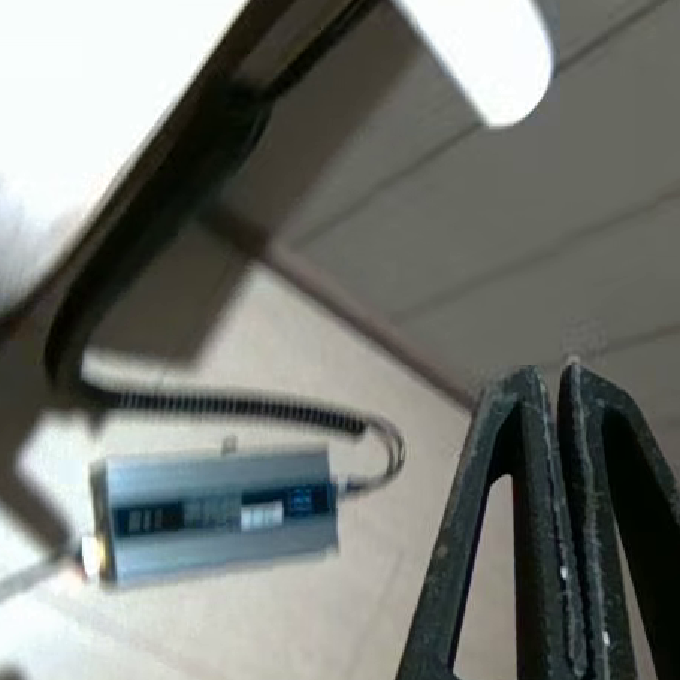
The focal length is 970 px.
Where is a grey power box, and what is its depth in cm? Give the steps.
Position in the image: (229, 508)
Opposite edges: (97, 523), (335, 505)
Span in pixels = √((335 − 97)² + (523 − 505)²) = 239 px
Actual span ≈ 24.7 cm
Depth = focal length × actual span ÷ span in pixels = 970 × 24.7 ÷ 239 = 100.2 cm
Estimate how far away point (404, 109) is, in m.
0.77
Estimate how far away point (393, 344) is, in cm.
113.2
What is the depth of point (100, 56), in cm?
13.8
